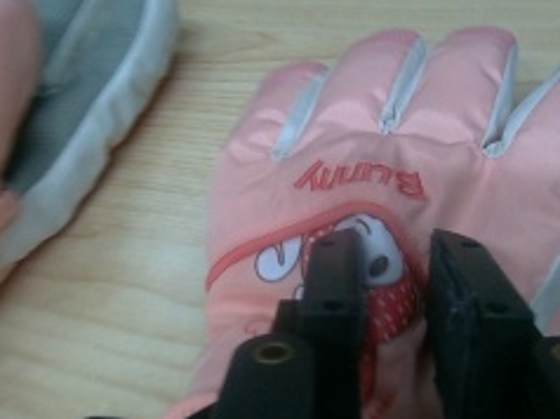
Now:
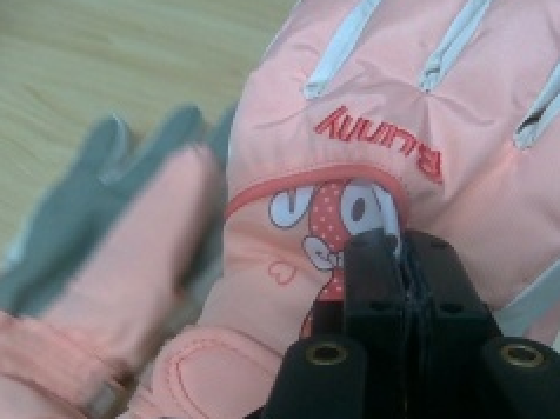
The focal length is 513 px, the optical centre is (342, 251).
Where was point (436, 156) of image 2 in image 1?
moved
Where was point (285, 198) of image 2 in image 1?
moved
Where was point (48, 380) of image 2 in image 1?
out of view
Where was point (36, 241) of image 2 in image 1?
out of view
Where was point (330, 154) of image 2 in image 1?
moved
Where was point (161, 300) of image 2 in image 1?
out of view
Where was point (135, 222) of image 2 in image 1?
out of view
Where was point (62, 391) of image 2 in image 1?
out of view
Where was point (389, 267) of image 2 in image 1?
on the gripper
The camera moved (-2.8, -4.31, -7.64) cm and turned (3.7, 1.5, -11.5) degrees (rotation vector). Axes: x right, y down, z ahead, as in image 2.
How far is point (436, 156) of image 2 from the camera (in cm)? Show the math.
In image 1: it moved, so can't triangulate
Estimated depth: about 13.7 cm
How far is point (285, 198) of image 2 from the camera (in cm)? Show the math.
In image 1: it moved, so can't triangulate
Estimated depth: about 14.5 cm
